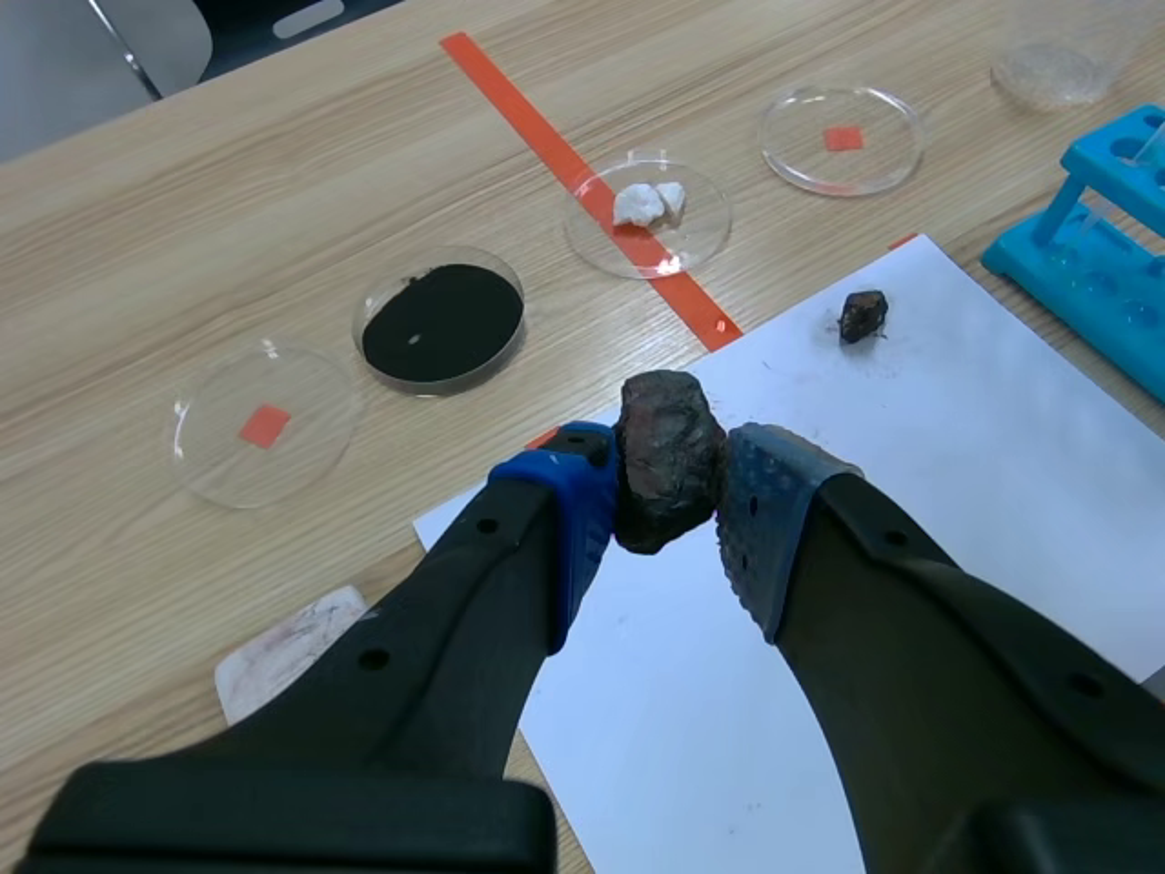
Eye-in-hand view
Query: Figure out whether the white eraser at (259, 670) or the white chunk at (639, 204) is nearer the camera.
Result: The white eraser
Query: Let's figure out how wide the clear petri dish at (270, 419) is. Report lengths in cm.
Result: 9.2 centimetres
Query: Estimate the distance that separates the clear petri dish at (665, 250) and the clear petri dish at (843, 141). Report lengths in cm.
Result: 13.4 centimetres
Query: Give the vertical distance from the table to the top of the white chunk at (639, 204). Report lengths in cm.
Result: 1.5 centimetres
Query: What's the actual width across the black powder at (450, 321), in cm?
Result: 7.9 centimetres
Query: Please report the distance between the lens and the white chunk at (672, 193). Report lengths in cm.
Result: 38.8 centimetres
